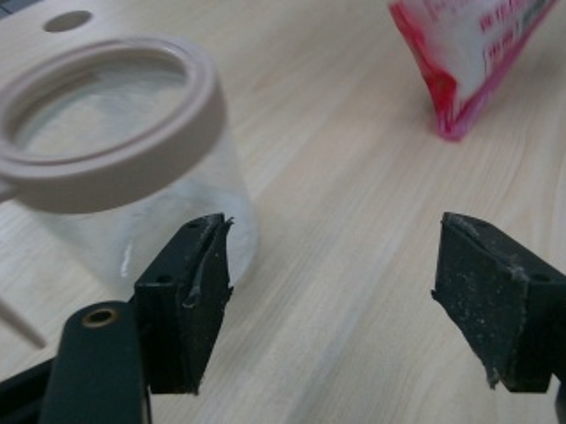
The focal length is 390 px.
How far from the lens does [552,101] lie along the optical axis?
25.2 cm

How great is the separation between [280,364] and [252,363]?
12 millimetres

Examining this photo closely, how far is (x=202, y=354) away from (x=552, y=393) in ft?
0.426

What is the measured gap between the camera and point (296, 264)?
0.617ft

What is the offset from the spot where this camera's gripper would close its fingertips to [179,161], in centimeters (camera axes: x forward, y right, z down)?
(0.6, -4.7, -2.3)

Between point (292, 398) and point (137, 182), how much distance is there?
100 mm

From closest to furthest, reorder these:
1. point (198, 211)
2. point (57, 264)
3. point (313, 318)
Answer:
point (198, 211)
point (313, 318)
point (57, 264)

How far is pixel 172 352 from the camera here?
0.072 metres

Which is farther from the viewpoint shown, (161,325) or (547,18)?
(547,18)

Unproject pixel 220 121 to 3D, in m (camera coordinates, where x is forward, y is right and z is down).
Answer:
(0.130, -0.021, -0.031)

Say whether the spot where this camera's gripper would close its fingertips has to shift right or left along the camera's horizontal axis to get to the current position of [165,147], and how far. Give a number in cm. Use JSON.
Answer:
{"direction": "left", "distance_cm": 4.9}

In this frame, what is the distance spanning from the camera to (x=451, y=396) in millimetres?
143

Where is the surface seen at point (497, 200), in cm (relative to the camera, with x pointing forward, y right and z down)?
(20.1, 11.6, -0.6)

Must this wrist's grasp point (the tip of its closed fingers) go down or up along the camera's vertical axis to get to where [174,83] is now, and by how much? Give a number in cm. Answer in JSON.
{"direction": "up", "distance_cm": 5.5}

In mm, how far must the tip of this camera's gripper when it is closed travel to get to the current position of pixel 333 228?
87

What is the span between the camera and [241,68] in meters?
0.315

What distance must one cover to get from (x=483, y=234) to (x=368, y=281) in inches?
3.89

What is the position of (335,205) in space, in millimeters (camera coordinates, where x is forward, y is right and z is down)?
(209, 29, -3)

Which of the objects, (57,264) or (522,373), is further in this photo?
(57,264)

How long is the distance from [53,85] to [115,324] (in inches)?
4.49

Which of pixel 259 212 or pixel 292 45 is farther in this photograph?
pixel 292 45

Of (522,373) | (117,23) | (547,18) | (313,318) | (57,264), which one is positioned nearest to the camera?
(522,373)

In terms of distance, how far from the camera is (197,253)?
0.081 m

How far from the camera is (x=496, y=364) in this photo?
0.074m

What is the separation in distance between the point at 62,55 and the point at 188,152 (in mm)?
72

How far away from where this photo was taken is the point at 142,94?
0.145 meters

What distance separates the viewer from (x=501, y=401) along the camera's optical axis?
0.459 feet
